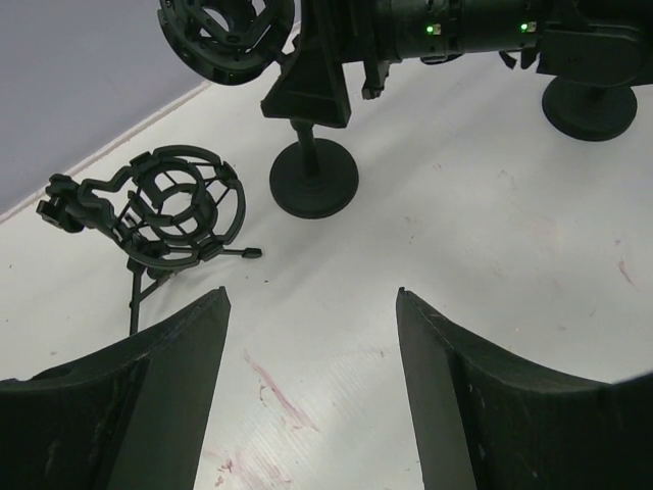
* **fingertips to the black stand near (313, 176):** 352 mm
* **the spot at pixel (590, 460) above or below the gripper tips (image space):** below
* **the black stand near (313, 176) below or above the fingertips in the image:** above
